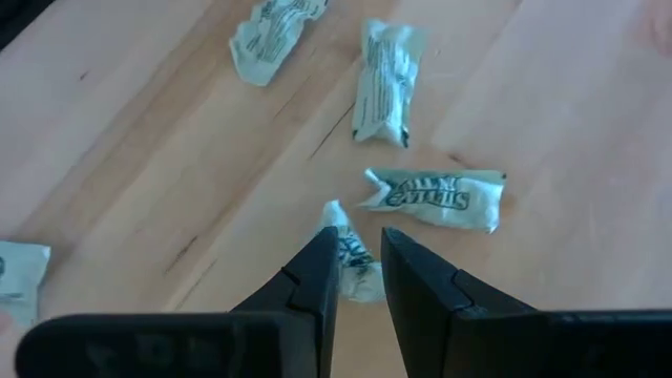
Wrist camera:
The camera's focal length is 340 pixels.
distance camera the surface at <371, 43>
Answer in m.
0.144 m

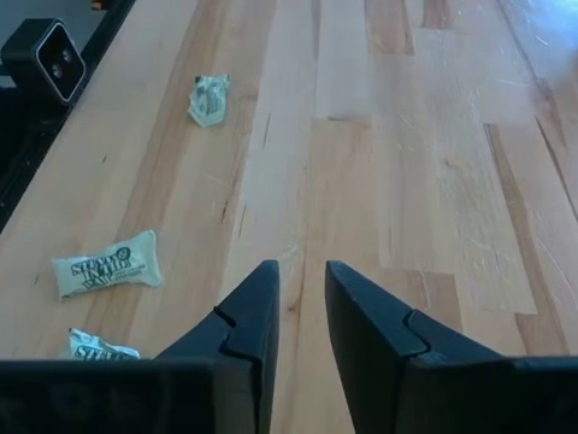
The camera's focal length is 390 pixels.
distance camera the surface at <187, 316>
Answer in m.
0.210 m

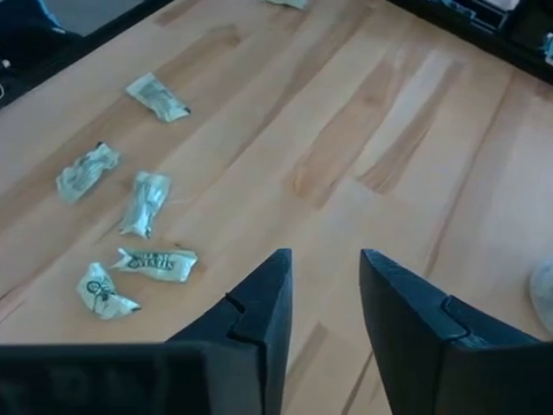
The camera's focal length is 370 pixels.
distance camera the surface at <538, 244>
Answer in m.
0.325 m

